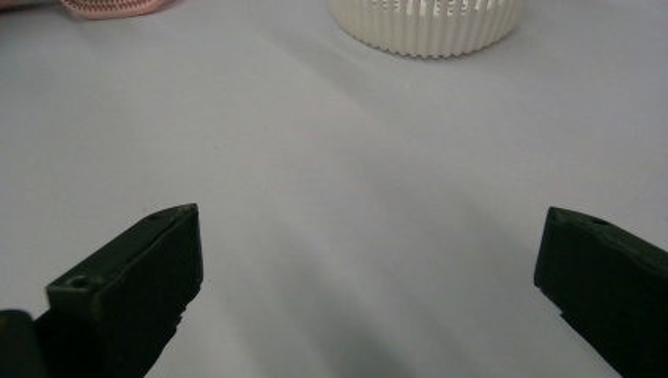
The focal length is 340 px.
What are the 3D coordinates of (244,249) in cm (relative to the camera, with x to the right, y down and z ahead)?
(-4.3, 2.9, 16.5)

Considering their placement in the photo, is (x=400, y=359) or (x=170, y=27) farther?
(x=170, y=27)

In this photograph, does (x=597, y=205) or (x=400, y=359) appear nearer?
(x=400, y=359)

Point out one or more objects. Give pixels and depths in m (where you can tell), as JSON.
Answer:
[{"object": "basket", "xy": [429, 25], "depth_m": 0.207}, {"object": "brush", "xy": [118, 7]}]

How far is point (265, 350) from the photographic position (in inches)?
5.43

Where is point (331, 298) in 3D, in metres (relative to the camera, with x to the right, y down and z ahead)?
(-0.001, 0.047, 0.147)

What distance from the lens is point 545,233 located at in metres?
0.083

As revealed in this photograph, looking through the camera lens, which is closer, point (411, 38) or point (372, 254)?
point (372, 254)

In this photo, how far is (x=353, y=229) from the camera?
16.5cm

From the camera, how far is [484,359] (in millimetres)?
127

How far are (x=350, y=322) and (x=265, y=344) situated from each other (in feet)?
0.118

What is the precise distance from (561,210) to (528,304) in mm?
73

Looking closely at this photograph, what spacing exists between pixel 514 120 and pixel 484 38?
6.3 centimetres

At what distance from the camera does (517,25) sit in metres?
0.241

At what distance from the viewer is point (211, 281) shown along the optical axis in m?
0.158

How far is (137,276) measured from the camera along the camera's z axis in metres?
0.065

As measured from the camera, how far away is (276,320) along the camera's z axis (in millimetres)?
144

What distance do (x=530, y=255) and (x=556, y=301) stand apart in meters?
0.073
